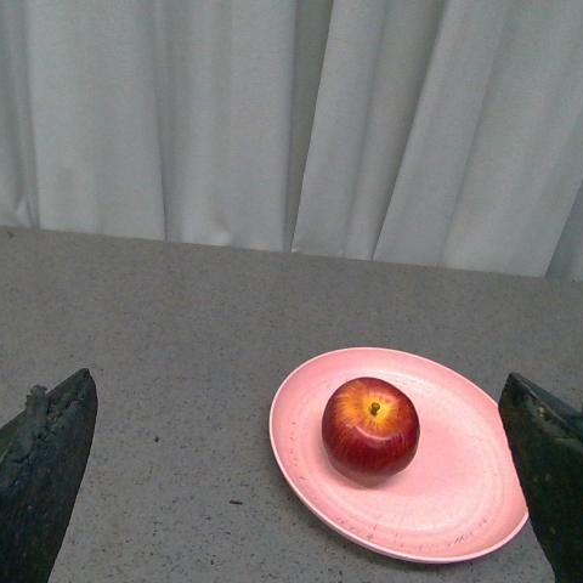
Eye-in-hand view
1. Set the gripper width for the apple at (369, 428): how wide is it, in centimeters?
Around 7.6 centimeters.
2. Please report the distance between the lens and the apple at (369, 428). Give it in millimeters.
Around 376 millimeters.
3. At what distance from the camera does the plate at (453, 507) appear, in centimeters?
Around 39.3 centimeters.
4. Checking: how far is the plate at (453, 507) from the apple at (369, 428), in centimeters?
Around 10.2 centimeters.
